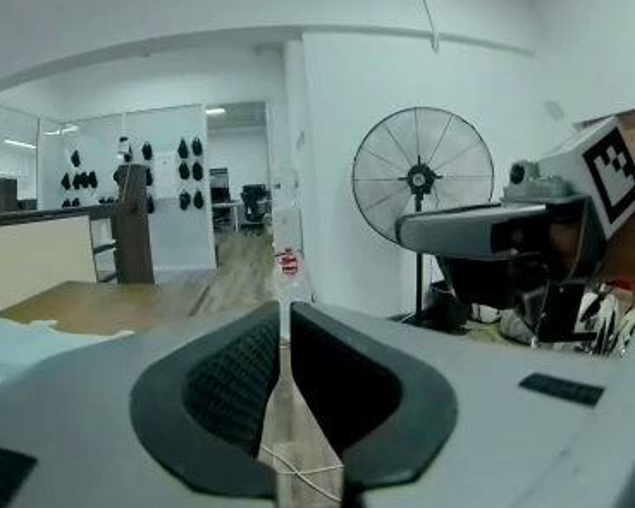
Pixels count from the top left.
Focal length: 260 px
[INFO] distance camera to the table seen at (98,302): 0.66 meters.
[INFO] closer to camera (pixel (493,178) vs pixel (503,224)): Pixel (503,224).
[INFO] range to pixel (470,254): 0.15 meters.
